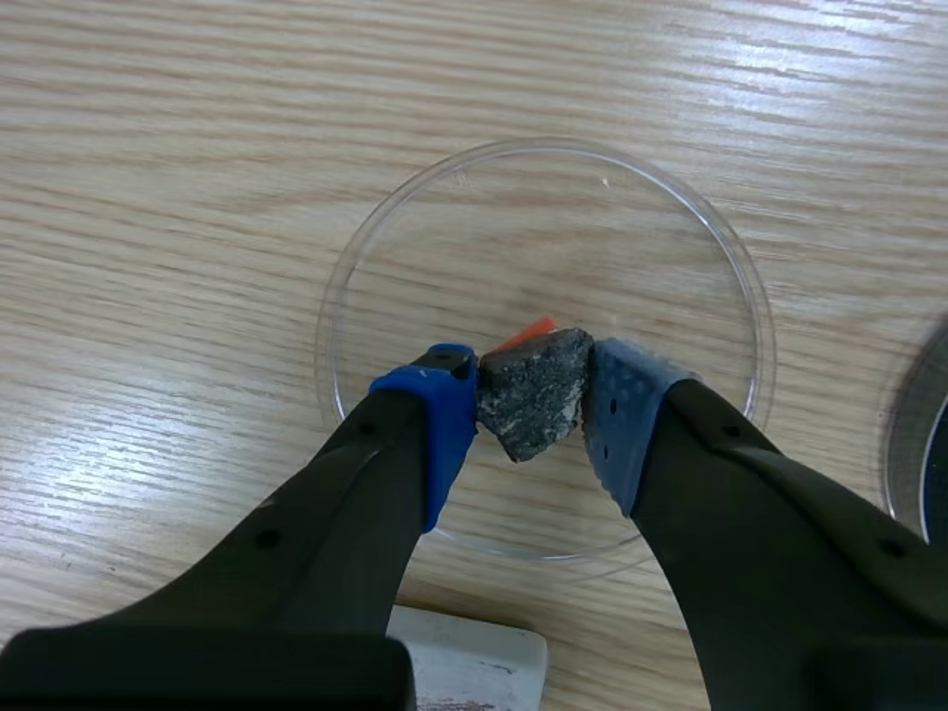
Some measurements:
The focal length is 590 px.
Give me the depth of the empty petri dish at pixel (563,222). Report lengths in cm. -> ~12.0 cm
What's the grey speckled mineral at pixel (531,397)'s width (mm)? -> ~23 mm
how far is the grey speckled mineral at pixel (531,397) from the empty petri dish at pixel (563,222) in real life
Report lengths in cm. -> ~3.9 cm
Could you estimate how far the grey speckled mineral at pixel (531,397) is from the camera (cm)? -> ~13.1 cm
